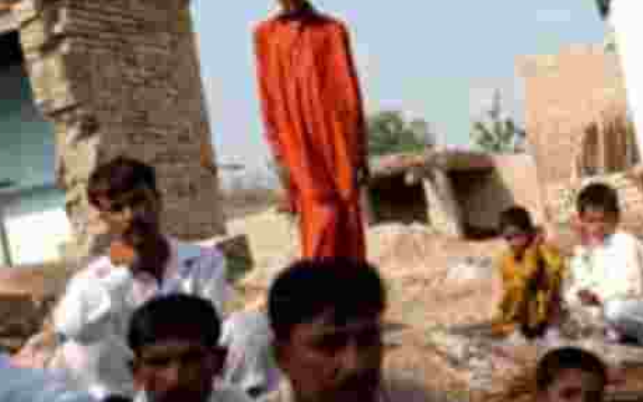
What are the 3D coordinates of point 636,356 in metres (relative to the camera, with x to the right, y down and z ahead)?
(1.10, 0.55, 3.98)

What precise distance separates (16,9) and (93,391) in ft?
32.7

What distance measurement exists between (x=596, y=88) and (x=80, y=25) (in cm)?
916

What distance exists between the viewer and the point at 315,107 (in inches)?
240

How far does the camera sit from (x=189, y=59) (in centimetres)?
1484

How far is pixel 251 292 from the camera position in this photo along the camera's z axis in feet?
34.5

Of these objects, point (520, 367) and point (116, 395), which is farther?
point (520, 367)

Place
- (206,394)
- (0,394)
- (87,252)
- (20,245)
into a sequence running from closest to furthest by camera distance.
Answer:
(0,394), (206,394), (87,252), (20,245)

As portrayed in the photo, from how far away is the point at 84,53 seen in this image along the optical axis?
13.1 metres

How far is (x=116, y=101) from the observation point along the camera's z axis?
13407mm

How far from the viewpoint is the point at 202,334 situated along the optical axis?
3.10 m

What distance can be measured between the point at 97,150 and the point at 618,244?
8532mm

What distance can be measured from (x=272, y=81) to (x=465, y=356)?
1.92 m

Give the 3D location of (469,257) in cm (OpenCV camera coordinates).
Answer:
(152, 58, 1188)

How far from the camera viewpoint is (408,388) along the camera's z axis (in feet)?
7.86

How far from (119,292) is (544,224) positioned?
1141 centimetres

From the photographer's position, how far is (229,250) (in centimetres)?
1301

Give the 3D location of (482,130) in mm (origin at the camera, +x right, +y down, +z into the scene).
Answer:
(4978, -2171, 35731)

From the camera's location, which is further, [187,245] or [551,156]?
[551,156]

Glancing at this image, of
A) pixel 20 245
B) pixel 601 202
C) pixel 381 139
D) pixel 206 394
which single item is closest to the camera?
pixel 206 394

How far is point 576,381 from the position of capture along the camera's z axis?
335cm

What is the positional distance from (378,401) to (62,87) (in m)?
11.0

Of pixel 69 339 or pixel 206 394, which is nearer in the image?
pixel 206 394
